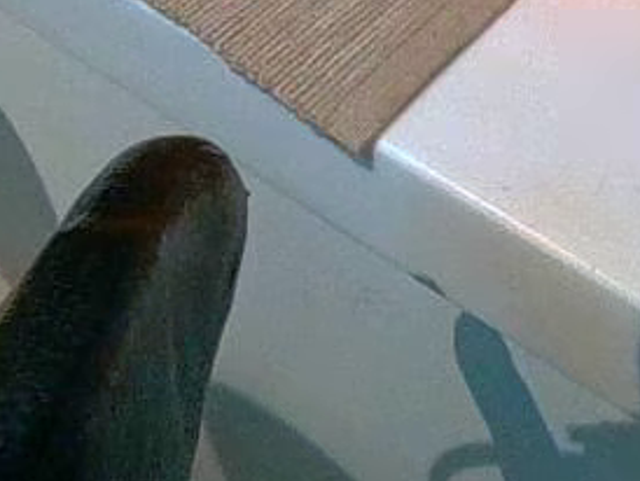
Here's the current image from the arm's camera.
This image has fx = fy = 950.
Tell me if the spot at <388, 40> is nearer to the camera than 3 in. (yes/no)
No.
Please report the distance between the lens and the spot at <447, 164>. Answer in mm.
It's about 155 mm away.
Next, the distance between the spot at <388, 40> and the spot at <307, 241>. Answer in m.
Approximately 0.074 m.
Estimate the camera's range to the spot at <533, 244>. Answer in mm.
Depth: 149 mm.
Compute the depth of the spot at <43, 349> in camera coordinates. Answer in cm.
Its depth is about 6.6 cm.
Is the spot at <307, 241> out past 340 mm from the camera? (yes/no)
No.
